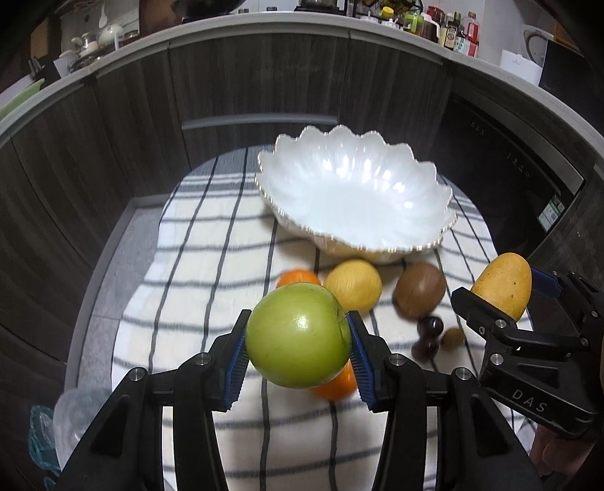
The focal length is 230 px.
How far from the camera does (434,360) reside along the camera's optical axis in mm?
208

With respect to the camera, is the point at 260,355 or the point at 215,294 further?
the point at 215,294

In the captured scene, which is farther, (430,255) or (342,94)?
(342,94)

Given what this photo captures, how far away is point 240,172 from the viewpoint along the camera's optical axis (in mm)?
390

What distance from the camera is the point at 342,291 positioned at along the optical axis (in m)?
0.210

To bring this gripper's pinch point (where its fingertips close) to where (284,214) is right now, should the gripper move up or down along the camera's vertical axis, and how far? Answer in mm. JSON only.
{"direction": "up", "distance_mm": 77}

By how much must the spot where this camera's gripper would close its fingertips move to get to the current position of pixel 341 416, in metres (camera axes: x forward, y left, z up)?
(0.044, -0.038, -0.112)

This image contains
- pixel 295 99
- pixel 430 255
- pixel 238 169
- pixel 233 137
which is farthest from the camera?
pixel 233 137

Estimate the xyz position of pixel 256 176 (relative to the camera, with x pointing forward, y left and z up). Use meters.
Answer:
(0.268, 0.052, 0.097)

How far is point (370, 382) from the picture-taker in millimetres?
65

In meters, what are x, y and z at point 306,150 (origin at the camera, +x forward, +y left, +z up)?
(0.366, -0.012, 0.181)

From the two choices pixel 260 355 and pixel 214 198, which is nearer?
pixel 260 355

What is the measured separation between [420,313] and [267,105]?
30.87 inches

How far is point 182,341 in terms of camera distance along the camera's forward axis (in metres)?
0.208

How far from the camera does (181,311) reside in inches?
9.02

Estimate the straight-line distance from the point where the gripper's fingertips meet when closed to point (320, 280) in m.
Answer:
0.139

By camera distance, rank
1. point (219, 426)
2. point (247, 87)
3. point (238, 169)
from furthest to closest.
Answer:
point (247, 87) > point (238, 169) > point (219, 426)

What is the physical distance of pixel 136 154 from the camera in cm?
74.6

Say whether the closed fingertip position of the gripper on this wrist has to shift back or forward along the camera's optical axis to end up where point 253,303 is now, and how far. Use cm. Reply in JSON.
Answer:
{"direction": "forward", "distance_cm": 11.2}

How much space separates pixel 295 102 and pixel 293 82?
8.0 centimetres

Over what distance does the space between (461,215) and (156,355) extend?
0.521 metres

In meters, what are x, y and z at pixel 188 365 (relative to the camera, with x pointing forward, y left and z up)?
(0.067, 0.038, -0.037)

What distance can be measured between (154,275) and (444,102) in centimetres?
100.7

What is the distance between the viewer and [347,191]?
0.359 metres

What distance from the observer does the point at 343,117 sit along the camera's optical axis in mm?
725

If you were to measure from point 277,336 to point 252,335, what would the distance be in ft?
0.040

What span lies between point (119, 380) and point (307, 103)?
87.0 centimetres
